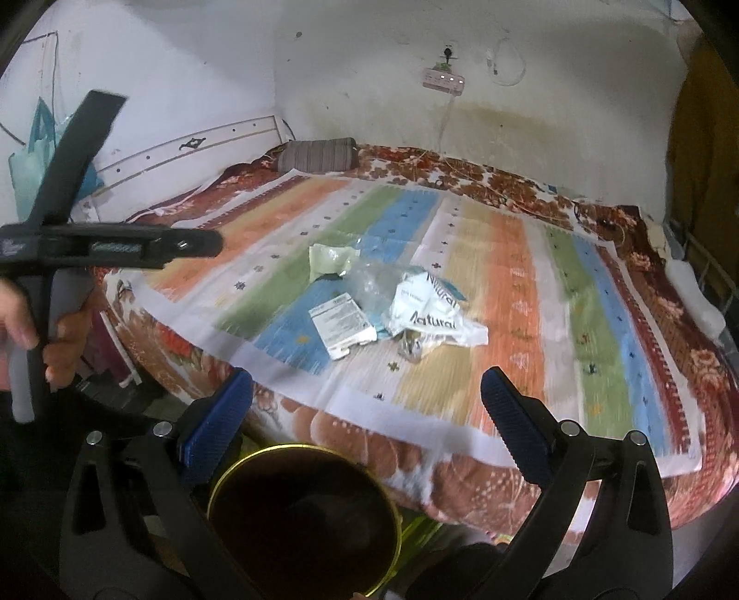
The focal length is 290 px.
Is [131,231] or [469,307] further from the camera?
[469,307]

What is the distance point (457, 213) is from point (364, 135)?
0.784m

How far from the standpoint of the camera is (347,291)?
0.509 meters

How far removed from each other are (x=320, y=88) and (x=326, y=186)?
2.398ft

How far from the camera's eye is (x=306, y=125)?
1.390m

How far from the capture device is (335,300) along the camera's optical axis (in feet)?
1.471

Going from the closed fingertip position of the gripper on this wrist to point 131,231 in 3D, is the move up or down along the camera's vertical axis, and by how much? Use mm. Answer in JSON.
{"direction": "up", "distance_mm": 67}

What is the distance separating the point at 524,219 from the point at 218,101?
1464mm

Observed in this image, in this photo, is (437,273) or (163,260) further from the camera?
(437,273)

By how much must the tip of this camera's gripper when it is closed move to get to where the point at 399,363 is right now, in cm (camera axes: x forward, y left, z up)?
(25.7, -4.5, -6.2)

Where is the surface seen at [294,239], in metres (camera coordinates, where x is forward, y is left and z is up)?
(0.668, 0.173, 0.127)

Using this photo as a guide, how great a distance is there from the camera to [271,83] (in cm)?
125.2

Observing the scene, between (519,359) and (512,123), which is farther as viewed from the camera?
(512,123)

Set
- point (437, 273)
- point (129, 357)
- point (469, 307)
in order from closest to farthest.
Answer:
1. point (469, 307)
2. point (437, 273)
3. point (129, 357)

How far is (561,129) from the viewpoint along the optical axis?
852mm

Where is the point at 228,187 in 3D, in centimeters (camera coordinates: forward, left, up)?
(99.5, 55.6, 42.2)

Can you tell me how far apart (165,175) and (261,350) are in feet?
3.414

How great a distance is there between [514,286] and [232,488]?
0.627 metres

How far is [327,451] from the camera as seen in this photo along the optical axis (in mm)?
327

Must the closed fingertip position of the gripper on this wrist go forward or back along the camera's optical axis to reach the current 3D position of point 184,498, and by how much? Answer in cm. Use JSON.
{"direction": "back", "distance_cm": 8.4}

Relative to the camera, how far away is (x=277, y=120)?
4.529 feet

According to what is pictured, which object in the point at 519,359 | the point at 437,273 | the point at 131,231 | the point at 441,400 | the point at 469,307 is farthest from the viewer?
the point at 437,273

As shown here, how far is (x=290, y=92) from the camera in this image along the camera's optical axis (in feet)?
4.245

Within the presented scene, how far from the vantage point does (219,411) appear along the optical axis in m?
0.088

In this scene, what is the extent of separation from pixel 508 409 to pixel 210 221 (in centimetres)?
90.6

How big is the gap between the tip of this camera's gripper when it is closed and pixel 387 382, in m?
0.245

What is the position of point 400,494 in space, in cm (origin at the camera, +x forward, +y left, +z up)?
(29.9, -4.4, -26.3)
